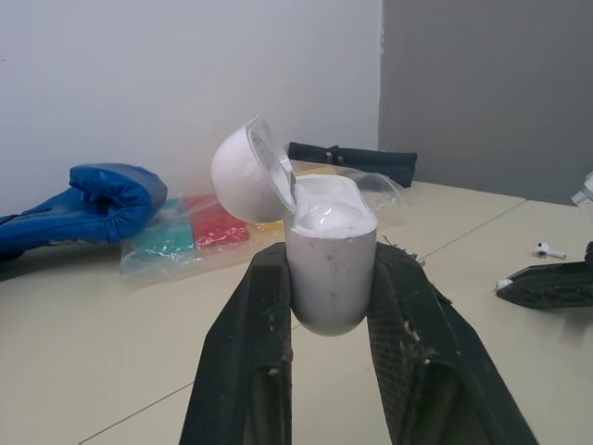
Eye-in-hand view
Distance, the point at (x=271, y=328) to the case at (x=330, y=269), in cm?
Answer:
1.9 cm
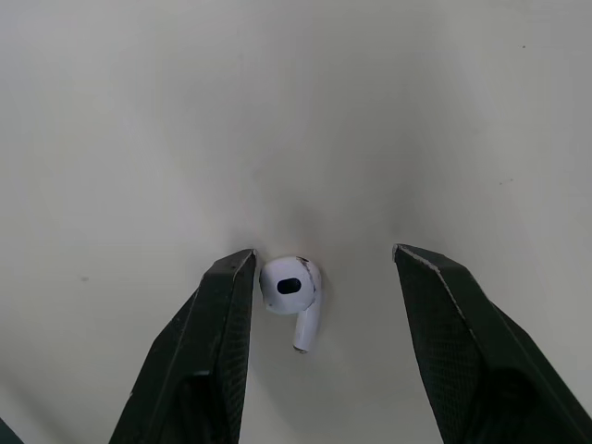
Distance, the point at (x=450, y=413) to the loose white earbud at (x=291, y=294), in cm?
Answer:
4.7 cm
